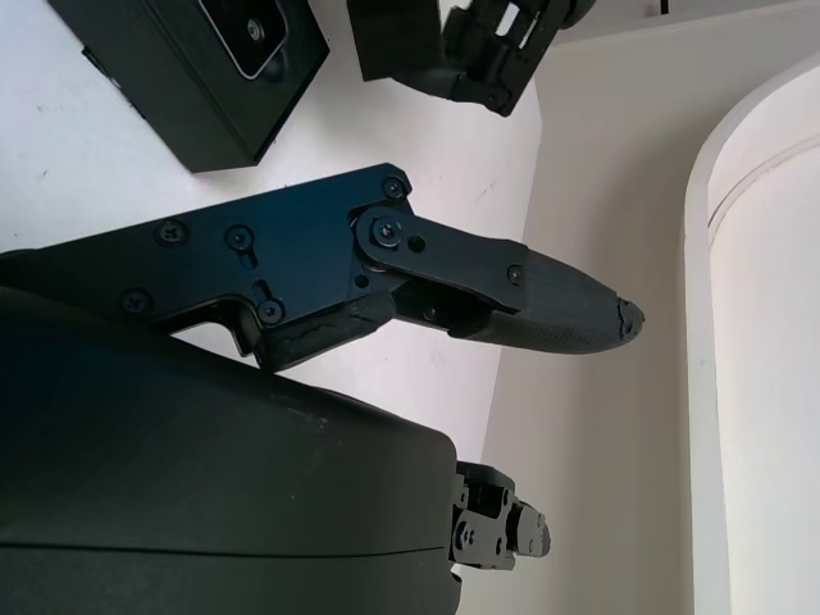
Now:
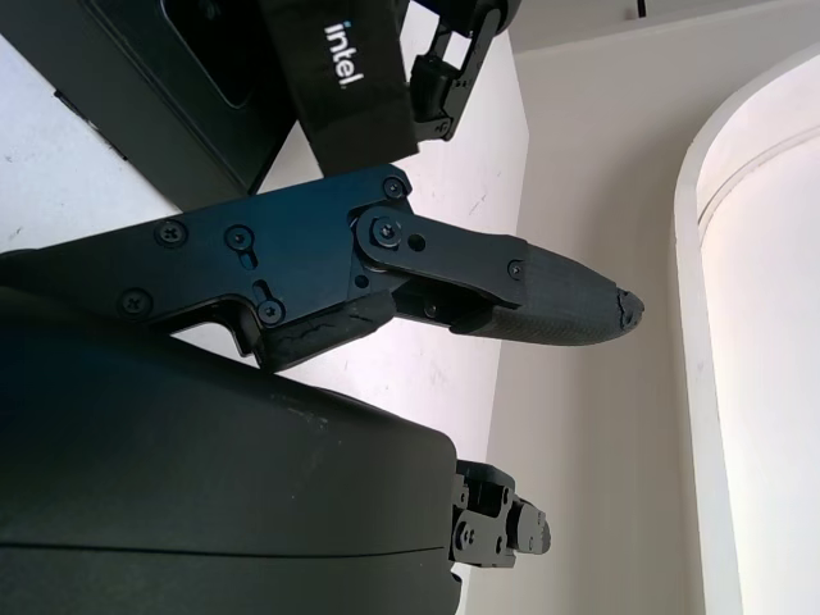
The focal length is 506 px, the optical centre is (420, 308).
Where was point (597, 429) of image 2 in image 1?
[597, 422]
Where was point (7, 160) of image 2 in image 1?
[37, 110]
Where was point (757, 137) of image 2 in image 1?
[773, 138]
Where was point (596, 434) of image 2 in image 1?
[595, 427]
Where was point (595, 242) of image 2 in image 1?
[604, 238]
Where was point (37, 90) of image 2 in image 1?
[68, 46]
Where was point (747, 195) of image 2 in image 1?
[760, 196]
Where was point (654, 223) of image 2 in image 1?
[664, 221]
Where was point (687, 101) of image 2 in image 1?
[704, 101]
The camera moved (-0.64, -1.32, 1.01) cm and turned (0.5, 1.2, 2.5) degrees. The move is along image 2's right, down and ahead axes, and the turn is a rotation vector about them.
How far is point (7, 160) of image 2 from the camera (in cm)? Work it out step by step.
In image 1: (37, 110)
Lens distortion: small
With the camera's turn undone = (37, 110) rotated by (-0.5, -1.2, -2.5) degrees = (13, 129)
Shift in y = 129 - 160 = -31 px
Pixels from centre = 129 - 308 = -179 px
Depth = (focal length × move down - pixels from centre × move ahead) / shift = (506 × (-1.32) - (-179) × 1.01) / (-31) = (-667.92 - (-180.79)) / (-31) = -487.13 / (-31) = 15.7 cm
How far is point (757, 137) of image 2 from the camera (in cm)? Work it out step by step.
In image 1: (773, 138)
Lens distortion: small
With the camera's turn undone = (773, 138) rotated by (-0.5, -1.2, -2.5) degrees = (749, 131)
Shift in x = 749 - 757 = -8 px, too small to triangulate
Depth ≈ 80.3 cm
